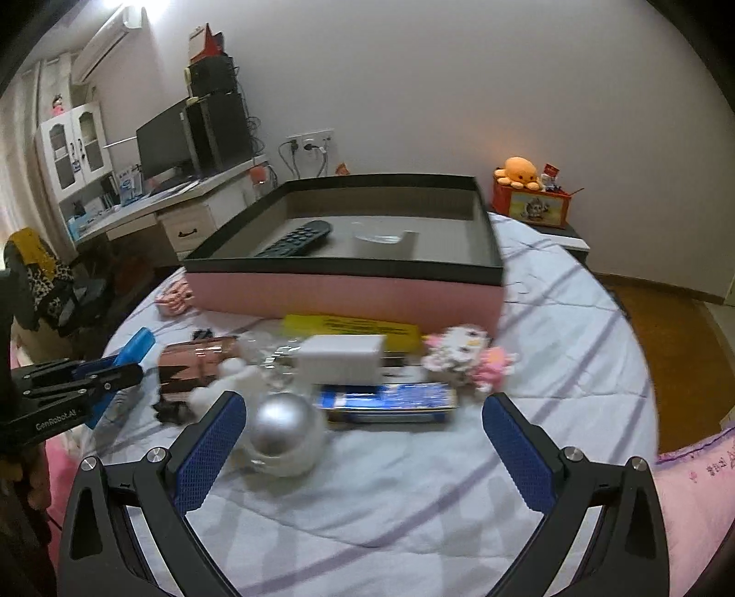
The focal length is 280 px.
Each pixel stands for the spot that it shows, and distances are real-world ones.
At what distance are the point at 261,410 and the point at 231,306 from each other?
5.55 inches

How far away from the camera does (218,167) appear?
952 mm

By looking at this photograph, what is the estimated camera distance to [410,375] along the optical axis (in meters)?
0.174

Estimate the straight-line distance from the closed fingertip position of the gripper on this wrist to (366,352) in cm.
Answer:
2.8

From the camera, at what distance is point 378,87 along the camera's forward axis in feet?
2.987

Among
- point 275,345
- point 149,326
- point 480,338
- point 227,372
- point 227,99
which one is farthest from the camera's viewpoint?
point 227,99

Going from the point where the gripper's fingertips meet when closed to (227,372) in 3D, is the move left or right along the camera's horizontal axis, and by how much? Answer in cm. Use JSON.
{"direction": "left", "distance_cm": 7.4}

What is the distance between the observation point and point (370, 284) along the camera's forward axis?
0.602 ft

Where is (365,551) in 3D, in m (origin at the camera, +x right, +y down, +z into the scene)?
(0.002, 0.107, 0.095)

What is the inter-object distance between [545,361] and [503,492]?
95 millimetres

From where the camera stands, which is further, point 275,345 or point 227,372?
point 275,345

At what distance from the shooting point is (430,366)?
159 millimetres

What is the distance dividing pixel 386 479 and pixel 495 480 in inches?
2.19

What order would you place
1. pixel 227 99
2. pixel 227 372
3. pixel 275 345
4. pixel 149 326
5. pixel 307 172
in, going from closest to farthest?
pixel 227 372, pixel 275 345, pixel 149 326, pixel 227 99, pixel 307 172

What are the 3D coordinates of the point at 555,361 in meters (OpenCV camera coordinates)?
(0.132, 0.032, 0.159)

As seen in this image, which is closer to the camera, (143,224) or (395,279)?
(395,279)

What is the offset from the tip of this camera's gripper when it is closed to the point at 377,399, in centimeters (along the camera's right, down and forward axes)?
(0.7, 1.0, 2.0)

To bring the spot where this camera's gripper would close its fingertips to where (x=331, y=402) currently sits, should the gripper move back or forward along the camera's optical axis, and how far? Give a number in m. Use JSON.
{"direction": "forward", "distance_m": 0.022}

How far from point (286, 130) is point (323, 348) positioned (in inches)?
52.78

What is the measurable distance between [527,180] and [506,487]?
113.8 cm

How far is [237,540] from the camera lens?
9.9 cm

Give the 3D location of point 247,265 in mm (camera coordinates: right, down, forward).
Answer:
(-88, -38, 204)

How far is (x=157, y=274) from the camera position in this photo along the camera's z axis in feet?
6.366

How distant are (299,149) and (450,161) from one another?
27.55 inches

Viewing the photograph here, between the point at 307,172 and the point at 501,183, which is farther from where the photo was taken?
the point at 307,172

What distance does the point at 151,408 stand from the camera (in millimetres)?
165

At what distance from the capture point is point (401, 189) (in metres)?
0.347
